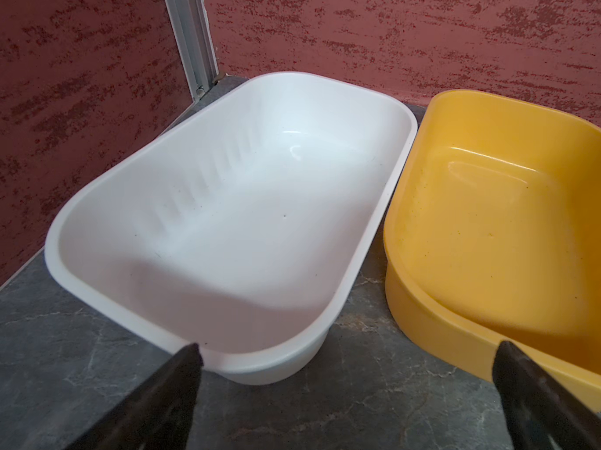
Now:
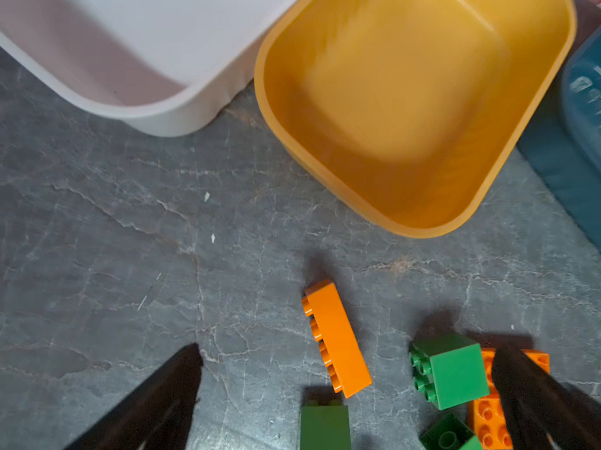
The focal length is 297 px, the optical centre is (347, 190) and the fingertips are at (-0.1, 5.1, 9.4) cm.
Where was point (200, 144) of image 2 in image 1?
[313, 377]
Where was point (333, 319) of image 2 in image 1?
out of view
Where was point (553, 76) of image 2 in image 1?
out of view
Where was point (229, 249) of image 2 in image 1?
out of view
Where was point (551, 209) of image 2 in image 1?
out of view
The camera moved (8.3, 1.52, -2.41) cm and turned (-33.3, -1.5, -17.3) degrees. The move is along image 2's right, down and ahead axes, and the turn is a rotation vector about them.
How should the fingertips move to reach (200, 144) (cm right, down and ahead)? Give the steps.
Match in image 1: (313, 377)
Lens distortion: small
With the camera's turn undone = (313, 377) rotated by (33.3, 1.5, 17.3) degrees = (303, 172)
Shift in x = 303 - 200 = 103 px
Pixels from centre = 303 - 347 = -44 px
Depth = (focal length * move right - pixels from centre * move ahead) / shift = (297 * 8.3 - (-44) * (-2.41)) / 103 = (2465.1 - 106.04) / 103 = 2359.06 / 103 = 22.9 cm
Right of the camera ~ -11.3 cm
Down from the camera ~ -3.3 cm
Offset = (right, down, depth) - fingertips = (-11.3, -3.3, 22.9) - (-0.1, 5.1, 9.4) = (-11.2, -8.4, 13.5) cm
Between the fingers? no
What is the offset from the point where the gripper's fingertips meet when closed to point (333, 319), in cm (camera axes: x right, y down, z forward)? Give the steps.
Match in image 1: out of view, so can't triangulate
Estimated depth ~ 19.4 cm
Right of the camera ~ -0.9 cm
Down from the camera ~ 7.9 cm
Offset = (right, down, depth) - fingertips = (-0.9, 7.9, 19.4) - (-0.1, 5.1, 9.4) = (-0.8, 2.8, 10.0) cm
Between the fingers? no
